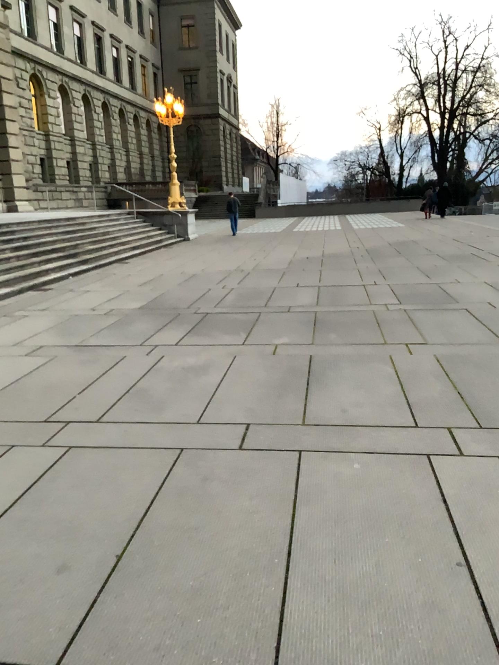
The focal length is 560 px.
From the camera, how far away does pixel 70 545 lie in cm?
255

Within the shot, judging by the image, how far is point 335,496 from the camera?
9.39 feet

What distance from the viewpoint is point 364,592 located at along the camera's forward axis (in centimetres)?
216

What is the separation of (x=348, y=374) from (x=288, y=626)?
2942 millimetres

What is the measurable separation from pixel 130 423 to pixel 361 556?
206 centimetres

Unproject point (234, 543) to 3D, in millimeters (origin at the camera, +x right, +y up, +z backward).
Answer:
(-66, -984, -2508)

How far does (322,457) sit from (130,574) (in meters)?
1.37

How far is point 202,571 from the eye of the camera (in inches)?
91.5

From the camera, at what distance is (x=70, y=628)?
2053mm

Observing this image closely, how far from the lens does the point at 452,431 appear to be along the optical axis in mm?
3549

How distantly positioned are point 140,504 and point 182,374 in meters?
2.17

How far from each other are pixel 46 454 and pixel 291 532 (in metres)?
1.74

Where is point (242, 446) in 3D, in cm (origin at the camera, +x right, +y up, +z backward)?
(-4, -77, -349)

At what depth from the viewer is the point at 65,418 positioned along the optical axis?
4.07 metres

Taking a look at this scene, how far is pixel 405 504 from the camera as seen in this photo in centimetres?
276

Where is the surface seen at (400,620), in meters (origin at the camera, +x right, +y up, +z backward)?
(0.55, -1.07, -2.01)

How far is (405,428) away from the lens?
11.9 feet
